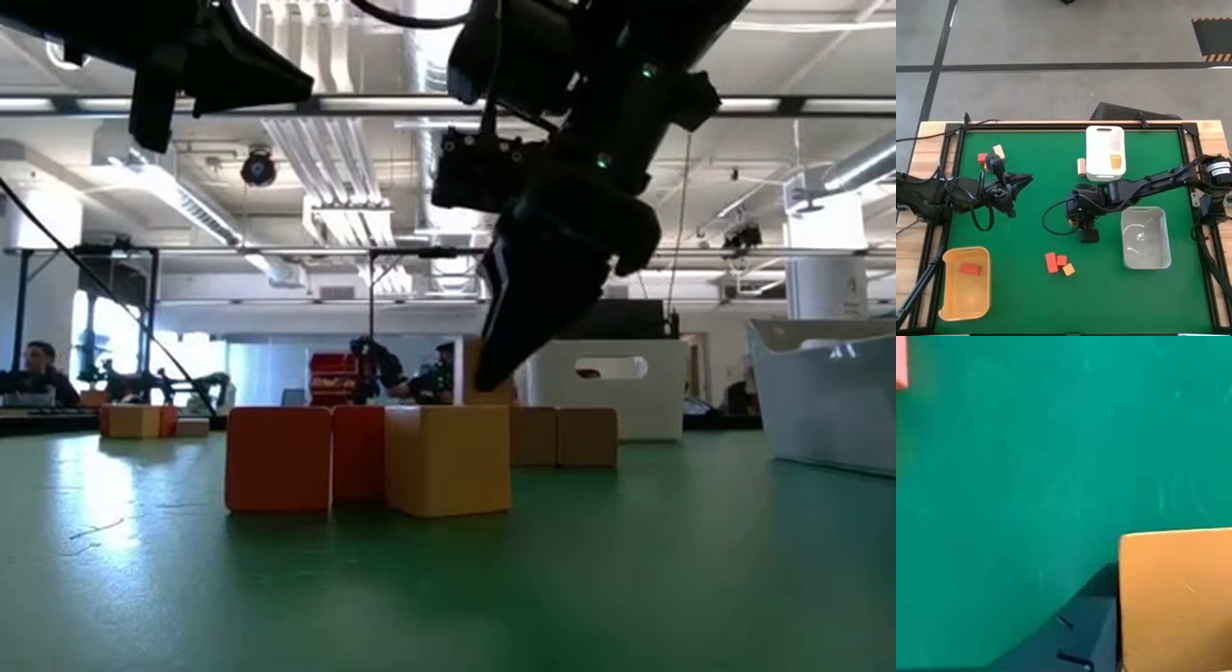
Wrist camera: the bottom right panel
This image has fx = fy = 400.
[request] Find the distance between the spot at (1126, 371) and the camera. Use a full sentence.
[reply] The z-distance from the camera to the spot at (1126, 371) is 0.160 meters.
[request] The spot at (1088, 422): more than 0.1 meters from the lens or not?
[reply] Yes.
[request] Camera-to-spot at (1074, 397) range? Use a full sentence.
[reply] The camera is separated from the spot at (1074, 397) by 0.162 meters.
[request] Is the spot at (1096, 492) more in the foreground than the orange-yellow block at (1190, 595)?
[reply] No.
[request] Judging from the image, how far is the orange-yellow block at (1190, 595) from the spot at (962, 392)? Use a full sentence.
[reply] The 3D distance between the orange-yellow block at (1190, 595) and the spot at (962, 392) comes to 0.126 meters.
[request] how about the spot at (1080, 398), is it farther than 0.07 meters from the camera
[reply] Yes.
[request] In this picture, how far from the camera is the spot at (962, 392)? Use a full sentence.
[reply] In camera coordinates, the spot at (962, 392) has a depth of 0.170 meters.
